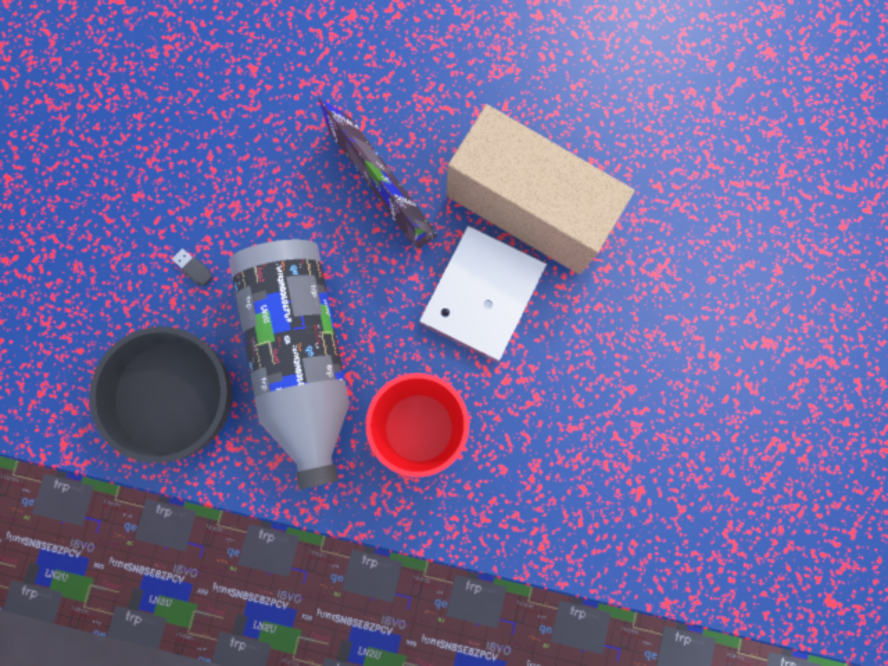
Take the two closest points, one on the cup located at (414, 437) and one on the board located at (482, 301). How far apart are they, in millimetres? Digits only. 44
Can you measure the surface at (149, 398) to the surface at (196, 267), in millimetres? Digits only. 111
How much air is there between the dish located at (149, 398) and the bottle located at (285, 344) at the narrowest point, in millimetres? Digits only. 19
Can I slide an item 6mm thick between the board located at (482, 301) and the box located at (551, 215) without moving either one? yes
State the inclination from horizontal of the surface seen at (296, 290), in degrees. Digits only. 26
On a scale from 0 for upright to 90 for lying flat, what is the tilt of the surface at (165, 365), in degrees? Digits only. 90
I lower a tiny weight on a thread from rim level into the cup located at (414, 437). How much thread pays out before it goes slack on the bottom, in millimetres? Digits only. 71
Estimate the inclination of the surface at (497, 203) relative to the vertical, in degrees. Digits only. 0
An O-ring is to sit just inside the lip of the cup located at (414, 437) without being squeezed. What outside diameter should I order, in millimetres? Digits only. 66
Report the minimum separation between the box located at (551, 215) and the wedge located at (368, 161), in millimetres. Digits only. 24
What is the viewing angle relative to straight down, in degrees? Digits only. 8
